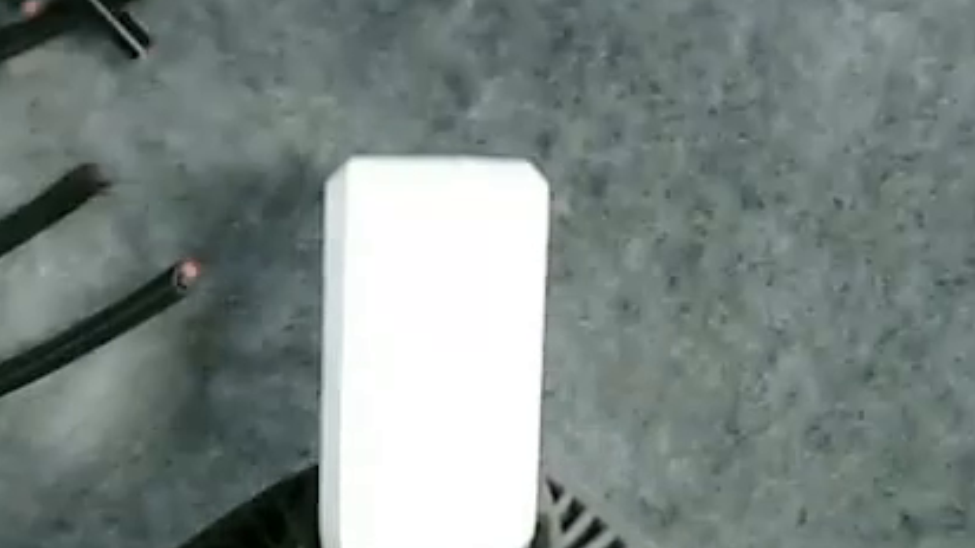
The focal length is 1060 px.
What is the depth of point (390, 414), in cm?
10.8
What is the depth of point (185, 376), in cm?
15.4
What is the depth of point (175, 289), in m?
0.144
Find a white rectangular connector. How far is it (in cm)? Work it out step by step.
Pixel: (437, 244)
Edge pixels: (321, 414), (538, 419)
Span in the image = sqrt((538 - 321)^2 + (419 - 414)^2) = 217 px
Physical span: about 2.2 cm
Distance from the camera = focal length * physical span / span in the image = 1060 * 2.2 / 217 = 10.7 cm
